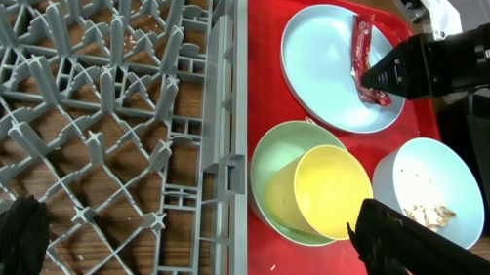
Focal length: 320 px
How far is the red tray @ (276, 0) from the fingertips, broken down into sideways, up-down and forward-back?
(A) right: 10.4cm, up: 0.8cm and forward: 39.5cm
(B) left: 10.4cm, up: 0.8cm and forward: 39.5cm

A

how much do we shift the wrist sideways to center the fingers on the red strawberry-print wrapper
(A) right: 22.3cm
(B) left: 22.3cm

A

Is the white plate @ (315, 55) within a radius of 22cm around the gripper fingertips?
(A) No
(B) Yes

A

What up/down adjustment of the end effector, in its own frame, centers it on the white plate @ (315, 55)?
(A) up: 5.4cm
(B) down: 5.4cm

B

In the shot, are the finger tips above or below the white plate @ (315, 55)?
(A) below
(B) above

A

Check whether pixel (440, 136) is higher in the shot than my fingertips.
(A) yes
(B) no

A

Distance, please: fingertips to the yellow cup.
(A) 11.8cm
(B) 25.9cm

B

